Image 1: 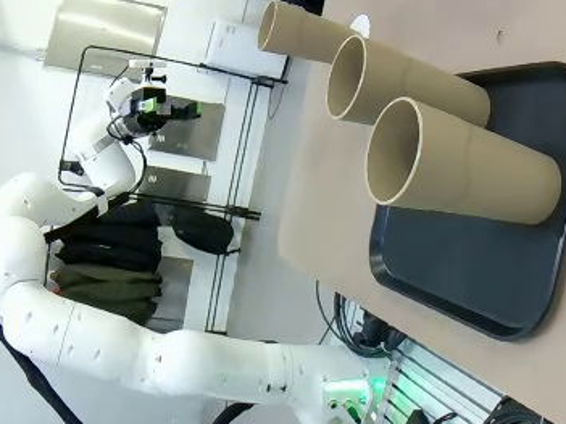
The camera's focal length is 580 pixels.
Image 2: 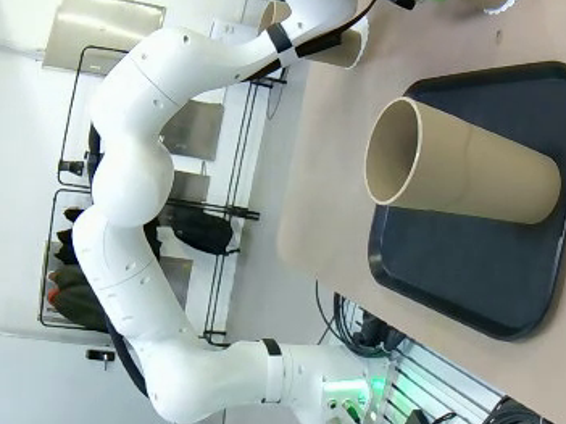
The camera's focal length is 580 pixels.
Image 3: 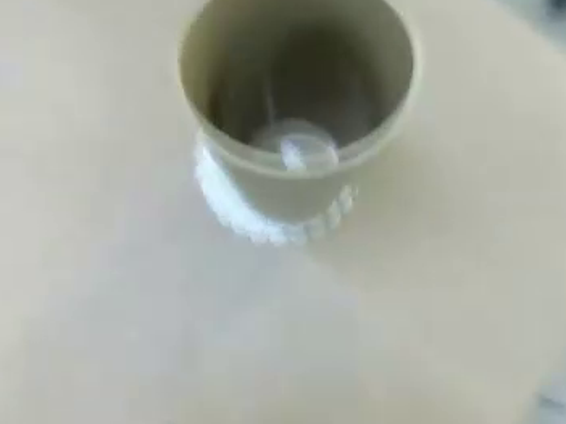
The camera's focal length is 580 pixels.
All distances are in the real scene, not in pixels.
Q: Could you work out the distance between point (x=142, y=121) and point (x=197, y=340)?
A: 0.14 m
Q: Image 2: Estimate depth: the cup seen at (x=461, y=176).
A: 0.43 m
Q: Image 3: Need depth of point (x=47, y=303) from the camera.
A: 0.34 m
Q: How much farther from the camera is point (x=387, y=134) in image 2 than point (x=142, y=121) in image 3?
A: 0.12 m
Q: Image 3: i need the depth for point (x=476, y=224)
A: 0.35 m
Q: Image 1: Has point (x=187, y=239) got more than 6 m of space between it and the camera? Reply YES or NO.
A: NO
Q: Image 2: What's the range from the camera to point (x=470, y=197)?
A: 0.45 m
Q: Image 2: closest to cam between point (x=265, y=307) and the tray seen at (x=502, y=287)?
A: the tray seen at (x=502, y=287)
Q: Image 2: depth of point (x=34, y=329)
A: 4.11 m
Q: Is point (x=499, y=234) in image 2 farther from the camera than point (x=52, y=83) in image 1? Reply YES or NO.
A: NO
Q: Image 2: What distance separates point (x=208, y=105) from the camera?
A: 4.31 m
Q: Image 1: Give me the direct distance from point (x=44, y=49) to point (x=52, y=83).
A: 0.27 m
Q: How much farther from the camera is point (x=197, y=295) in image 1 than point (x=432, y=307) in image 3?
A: 4.01 m
